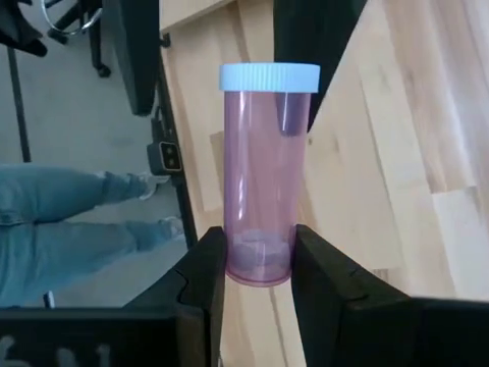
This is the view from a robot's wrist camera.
End to end, the ribbed white round cap at column 253, row 76 spans about 1 in.
